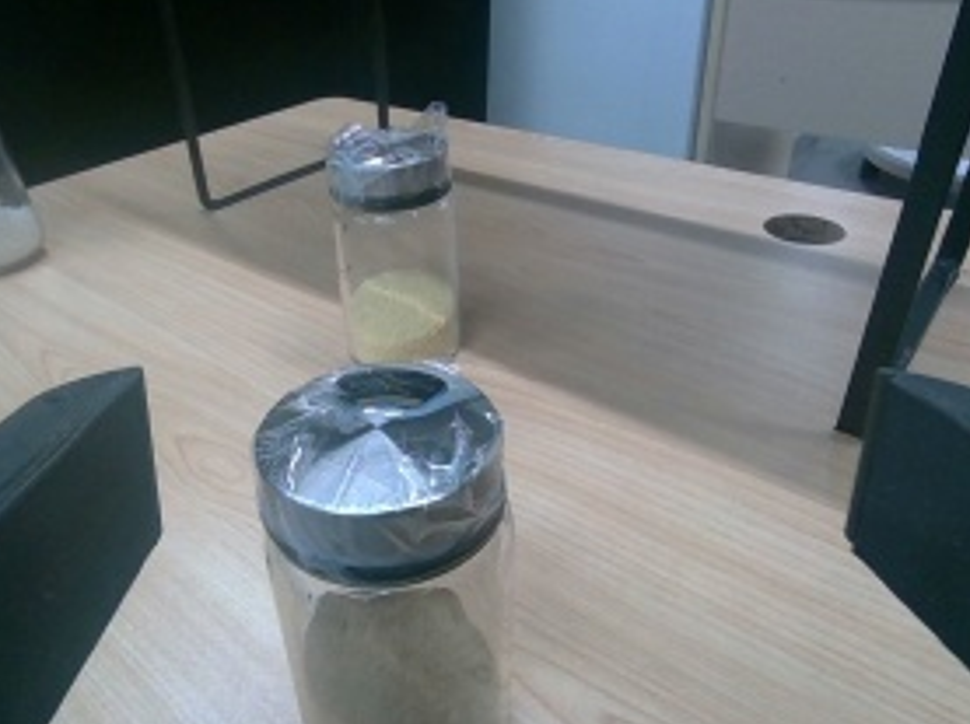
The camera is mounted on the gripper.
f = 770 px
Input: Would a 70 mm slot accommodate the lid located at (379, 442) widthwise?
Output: yes
